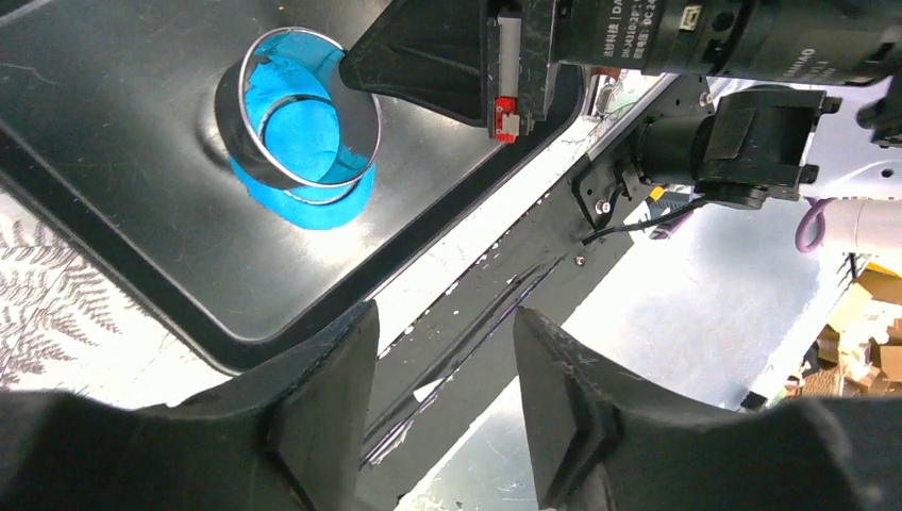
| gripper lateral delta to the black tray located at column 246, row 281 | Left by 0.131 metres. |
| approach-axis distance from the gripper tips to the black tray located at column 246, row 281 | 0.096 metres. |
